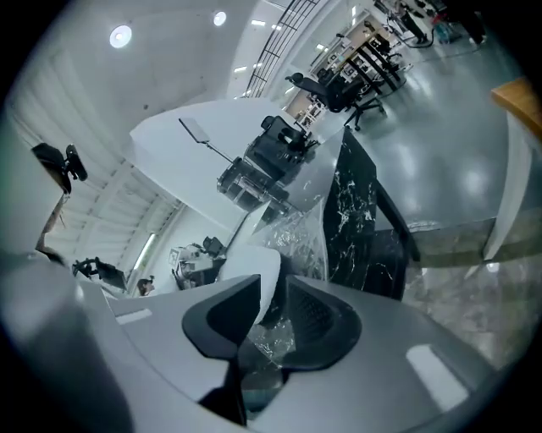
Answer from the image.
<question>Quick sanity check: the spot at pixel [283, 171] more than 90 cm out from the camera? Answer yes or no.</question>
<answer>Yes</answer>
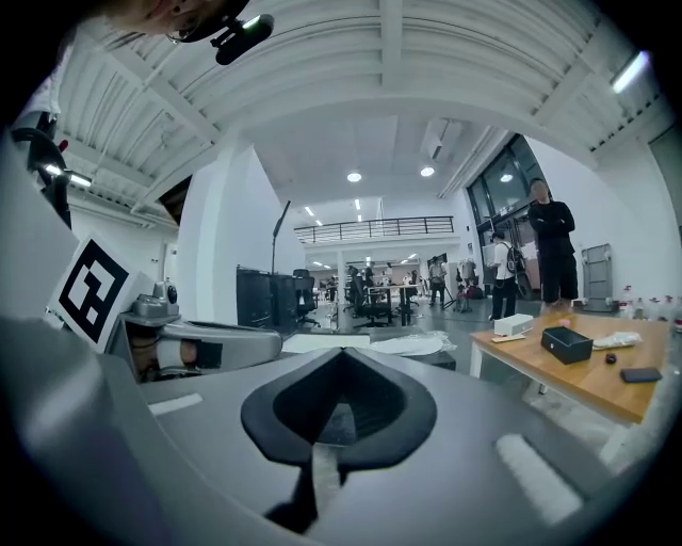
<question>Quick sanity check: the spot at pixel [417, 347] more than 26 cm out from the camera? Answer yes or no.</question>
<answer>Yes</answer>
